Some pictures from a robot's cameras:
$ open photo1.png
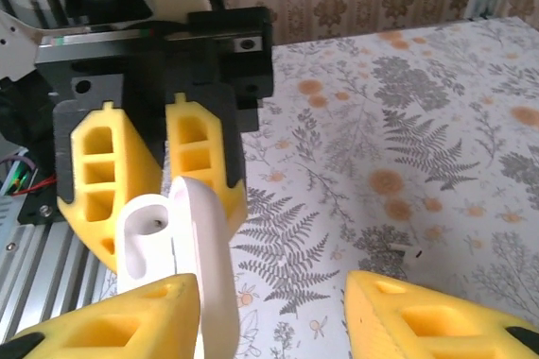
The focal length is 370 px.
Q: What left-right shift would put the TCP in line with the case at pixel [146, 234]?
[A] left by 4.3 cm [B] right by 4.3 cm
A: A
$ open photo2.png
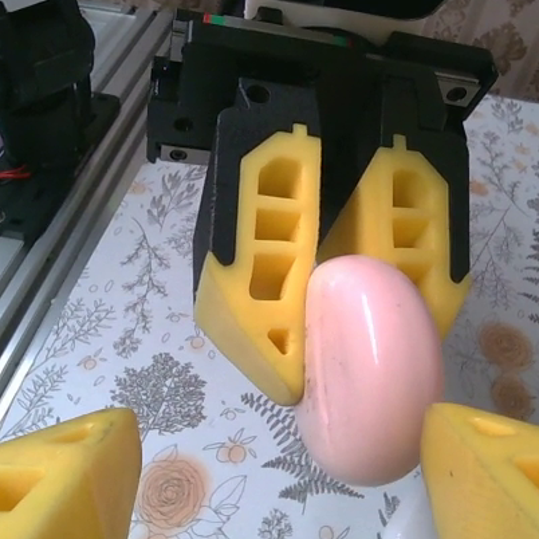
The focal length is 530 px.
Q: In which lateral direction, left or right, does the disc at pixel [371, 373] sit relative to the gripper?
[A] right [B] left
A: A
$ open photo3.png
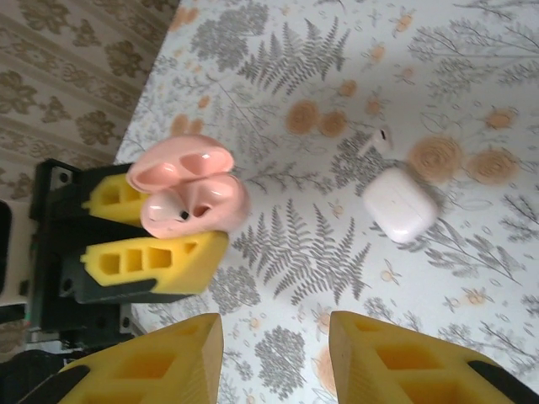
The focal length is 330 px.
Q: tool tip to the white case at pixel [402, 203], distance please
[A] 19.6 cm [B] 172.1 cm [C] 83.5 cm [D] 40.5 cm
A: A
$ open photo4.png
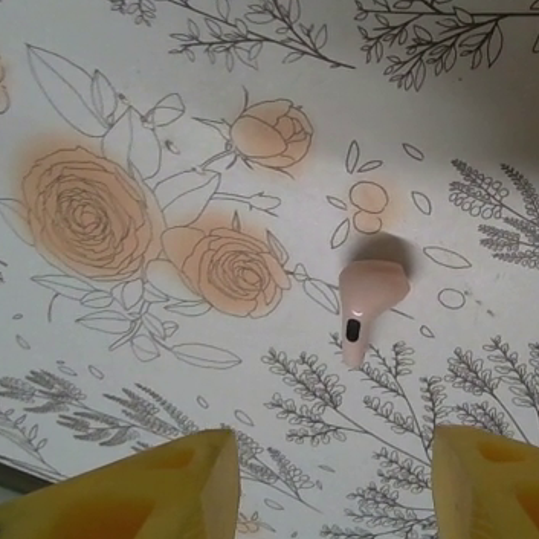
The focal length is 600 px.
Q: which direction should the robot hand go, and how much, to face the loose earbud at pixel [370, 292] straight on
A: Right by 0.9 cm; up by 0.2 cm.
